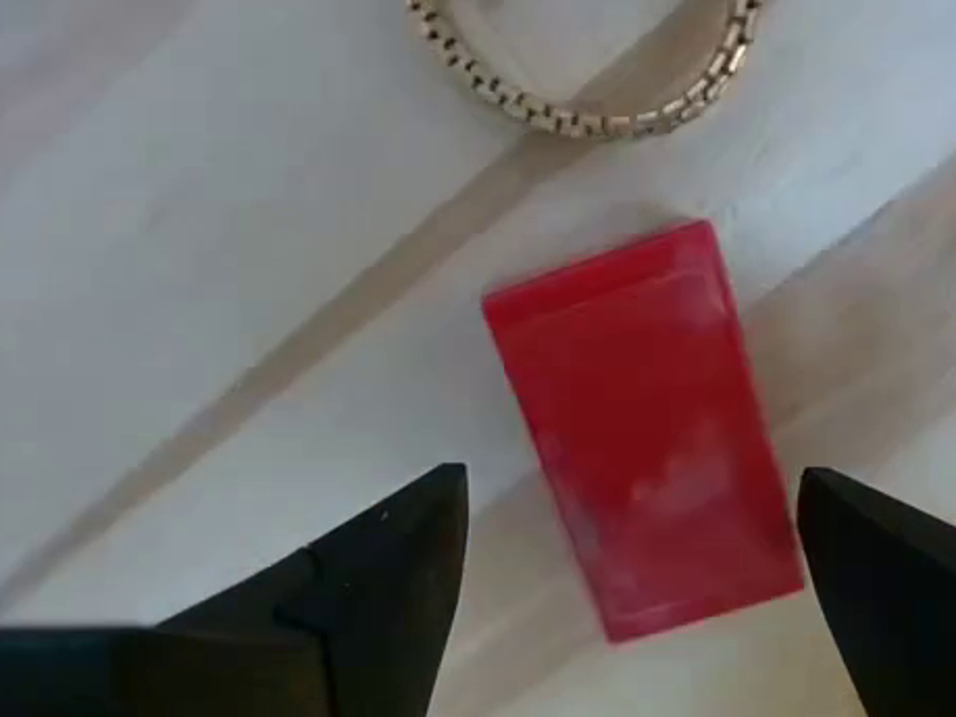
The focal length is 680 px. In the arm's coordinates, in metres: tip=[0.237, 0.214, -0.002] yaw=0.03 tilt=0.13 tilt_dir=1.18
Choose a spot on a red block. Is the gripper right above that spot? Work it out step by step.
Red block: at (619, 332)
Going straight down, the gripper lands at: (636, 491)
Error right in the picture ≈ -0.003 m
Error up in the picture ≈ 0.026 m
Picture right, in the arm's axes = (cos(yaw), sin(yaw)) = (cos(0.03), sin(0.03)) = (1.000, 0.030)
Picture up, in the arm's axes = (-sin(yaw), cos(yaw)) = (-0.030, 1.000)
Move = error right × picture right + error up × picture up = -0.003 × (1.000, 0.030) + 0.026 × (-0.030, 1.000) = (-0.004, 0.026) m
Target = tip + move = (0.237, 0.214) + (-0.004, 0.026) = (0.233, 0.240) m
Distance to move = √((-0.004)² + 0.026²) = 0.026 m
Lined up (within 0.02 m)? 0.026 ≥ 0.02, so no
